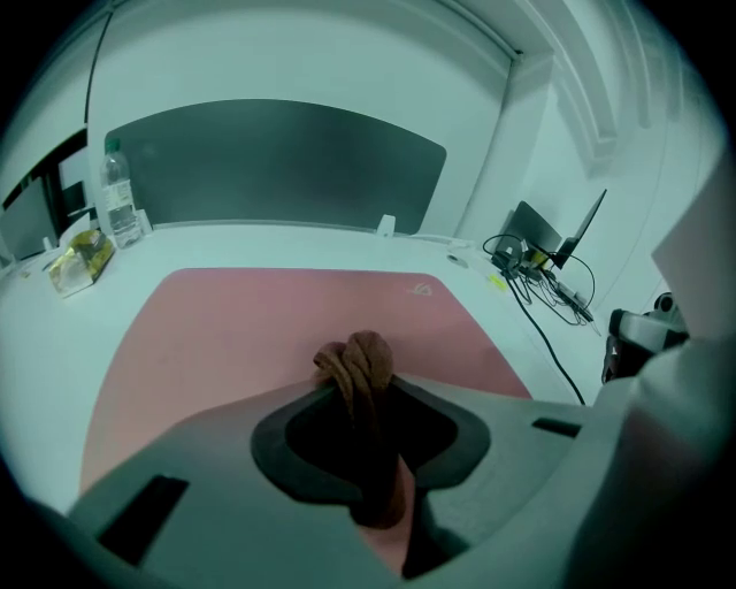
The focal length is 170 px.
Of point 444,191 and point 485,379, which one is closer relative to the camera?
point 485,379

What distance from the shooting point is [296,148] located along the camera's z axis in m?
0.254

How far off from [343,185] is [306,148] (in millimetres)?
104

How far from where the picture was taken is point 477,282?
0.369 meters

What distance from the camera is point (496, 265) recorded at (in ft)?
1.357

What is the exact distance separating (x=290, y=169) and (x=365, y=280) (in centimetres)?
26.3

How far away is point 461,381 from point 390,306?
0.401 feet

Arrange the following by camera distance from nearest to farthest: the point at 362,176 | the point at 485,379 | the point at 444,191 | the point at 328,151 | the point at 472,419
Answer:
1. the point at 472,419
2. the point at 485,379
3. the point at 328,151
4. the point at 362,176
5. the point at 444,191

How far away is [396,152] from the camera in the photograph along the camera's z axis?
0.306 m

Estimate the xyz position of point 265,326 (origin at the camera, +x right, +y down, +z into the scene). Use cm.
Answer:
(-10.2, 3.4, 15.7)

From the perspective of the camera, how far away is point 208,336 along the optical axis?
0.421ft

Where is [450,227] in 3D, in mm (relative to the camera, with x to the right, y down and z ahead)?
(418, -331, 797)

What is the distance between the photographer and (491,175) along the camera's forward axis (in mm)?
603

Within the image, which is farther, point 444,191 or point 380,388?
point 444,191

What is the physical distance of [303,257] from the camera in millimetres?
270

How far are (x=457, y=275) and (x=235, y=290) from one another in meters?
0.407

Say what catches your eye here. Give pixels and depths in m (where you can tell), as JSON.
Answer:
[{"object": "bunched brown cloth", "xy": [359, 362], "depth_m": 0.095}, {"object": "water bottle", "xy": [119, 201]}]

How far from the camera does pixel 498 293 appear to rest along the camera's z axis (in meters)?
0.351
